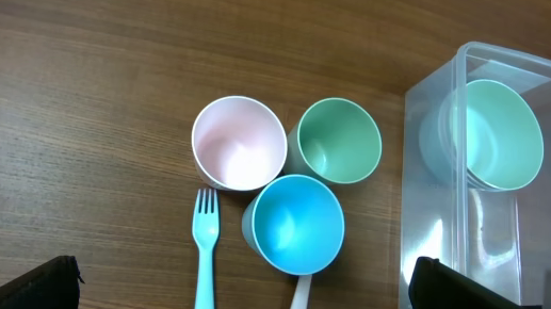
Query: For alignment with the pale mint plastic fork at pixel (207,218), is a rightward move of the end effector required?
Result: No
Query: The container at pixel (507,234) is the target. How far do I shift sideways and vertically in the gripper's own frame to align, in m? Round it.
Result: Right 0.31 m and down 0.20 m
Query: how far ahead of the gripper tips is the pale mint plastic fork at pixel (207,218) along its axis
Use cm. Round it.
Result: 20 cm
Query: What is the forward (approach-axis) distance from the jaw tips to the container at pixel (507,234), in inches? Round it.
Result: 10 in
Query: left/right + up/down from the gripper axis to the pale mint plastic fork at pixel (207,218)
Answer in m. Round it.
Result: Left 0.04 m and down 0.13 m
